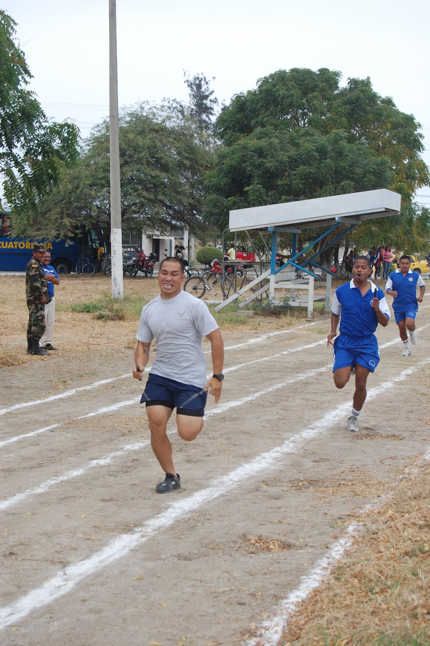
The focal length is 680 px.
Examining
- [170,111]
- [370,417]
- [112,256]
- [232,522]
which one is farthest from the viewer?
[170,111]

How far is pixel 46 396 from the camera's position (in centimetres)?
877

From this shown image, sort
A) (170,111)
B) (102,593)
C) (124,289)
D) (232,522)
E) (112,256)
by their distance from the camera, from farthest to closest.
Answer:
(170,111) → (124,289) → (112,256) → (232,522) → (102,593)

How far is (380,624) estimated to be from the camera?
311cm

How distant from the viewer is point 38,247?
37.2ft

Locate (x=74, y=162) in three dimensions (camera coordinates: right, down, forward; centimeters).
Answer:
(-199, -228, 964)

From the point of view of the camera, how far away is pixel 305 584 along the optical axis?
3.65 m

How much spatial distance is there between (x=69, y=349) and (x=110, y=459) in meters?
6.60

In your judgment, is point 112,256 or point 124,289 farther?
point 124,289

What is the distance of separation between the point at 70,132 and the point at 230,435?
201 inches

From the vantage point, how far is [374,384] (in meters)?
9.35

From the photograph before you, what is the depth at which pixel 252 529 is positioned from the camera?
14.4 ft

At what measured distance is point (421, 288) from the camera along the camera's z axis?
11.6m

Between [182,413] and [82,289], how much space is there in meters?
20.9

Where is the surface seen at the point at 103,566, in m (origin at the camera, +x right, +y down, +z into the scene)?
(-0.64, 1.39, 3.89)

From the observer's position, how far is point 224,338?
14.1 m

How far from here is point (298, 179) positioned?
82.4ft

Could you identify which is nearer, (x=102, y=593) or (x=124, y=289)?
(x=102, y=593)

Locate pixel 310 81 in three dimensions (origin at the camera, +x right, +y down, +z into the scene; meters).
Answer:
(4.08, -10.30, 28.92)

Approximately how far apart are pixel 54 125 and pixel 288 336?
712 cm

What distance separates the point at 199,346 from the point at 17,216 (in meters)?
5.83

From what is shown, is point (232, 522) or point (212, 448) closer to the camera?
point (232, 522)

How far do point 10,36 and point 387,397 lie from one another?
6.70 meters
